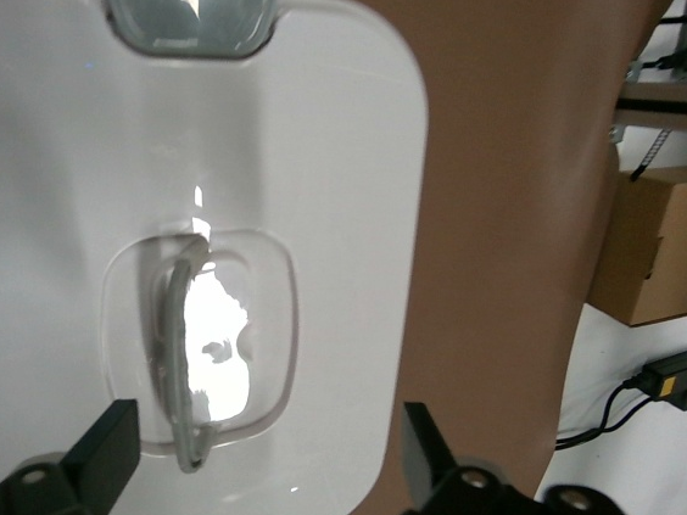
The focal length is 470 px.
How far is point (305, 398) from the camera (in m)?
0.30
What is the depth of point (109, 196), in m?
0.21
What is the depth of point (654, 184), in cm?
48.0
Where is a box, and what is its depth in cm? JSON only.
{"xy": [640, 284], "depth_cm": 50.6}
